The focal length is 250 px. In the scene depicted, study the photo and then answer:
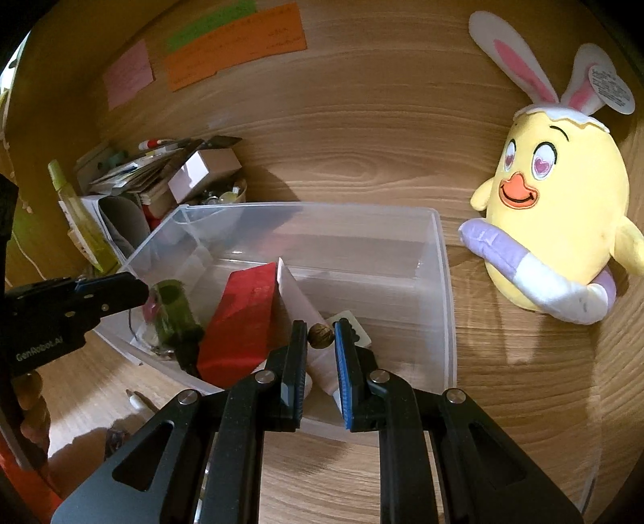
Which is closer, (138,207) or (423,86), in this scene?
(423,86)

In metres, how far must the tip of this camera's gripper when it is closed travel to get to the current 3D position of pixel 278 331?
0.06

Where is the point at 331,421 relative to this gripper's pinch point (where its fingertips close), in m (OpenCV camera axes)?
(0.008, 0.066, 0.014)

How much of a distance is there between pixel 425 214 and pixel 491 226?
0.176 feet

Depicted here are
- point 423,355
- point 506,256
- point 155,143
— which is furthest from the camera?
point 155,143

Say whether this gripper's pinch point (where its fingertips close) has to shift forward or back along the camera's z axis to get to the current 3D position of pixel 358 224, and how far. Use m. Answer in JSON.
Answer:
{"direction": "forward", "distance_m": 0.068}

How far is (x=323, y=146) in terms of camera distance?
0.27 metres

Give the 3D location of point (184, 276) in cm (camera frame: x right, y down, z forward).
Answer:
(-14.8, 1.0, 24.8)

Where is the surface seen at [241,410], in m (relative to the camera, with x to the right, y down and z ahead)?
(-0.022, 0.041, 0.061)

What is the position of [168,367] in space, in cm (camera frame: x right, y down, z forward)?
(-7.9, 5.3, 10.6)

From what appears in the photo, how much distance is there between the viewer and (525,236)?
4.93 inches

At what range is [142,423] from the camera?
0.474 ft

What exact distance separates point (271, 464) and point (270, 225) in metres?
0.20

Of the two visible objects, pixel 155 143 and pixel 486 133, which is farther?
pixel 155 143

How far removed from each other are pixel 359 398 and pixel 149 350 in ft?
0.69

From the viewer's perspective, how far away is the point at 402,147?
9.48 inches

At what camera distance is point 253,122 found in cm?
26.5

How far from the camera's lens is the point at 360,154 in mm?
263

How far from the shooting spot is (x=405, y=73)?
18.1cm

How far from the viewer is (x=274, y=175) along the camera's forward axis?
12.27 inches

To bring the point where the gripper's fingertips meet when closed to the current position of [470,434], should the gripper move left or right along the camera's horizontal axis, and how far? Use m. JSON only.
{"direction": "right", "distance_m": 0.041}

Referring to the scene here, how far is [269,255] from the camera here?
253mm

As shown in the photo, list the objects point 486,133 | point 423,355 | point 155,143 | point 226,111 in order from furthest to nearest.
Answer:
point 155,143, point 226,111, point 486,133, point 423,355

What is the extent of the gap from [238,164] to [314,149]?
0.11 meters

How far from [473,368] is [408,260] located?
0.11 meters

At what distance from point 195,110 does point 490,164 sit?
1.253ft
